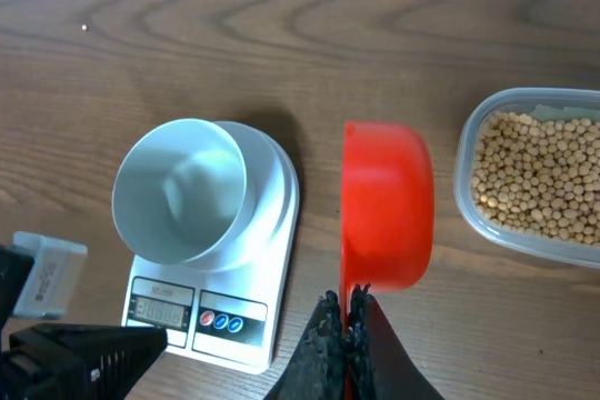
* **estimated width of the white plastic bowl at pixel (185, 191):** 11.3cm
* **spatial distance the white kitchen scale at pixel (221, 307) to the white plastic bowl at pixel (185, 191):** 11.2cm
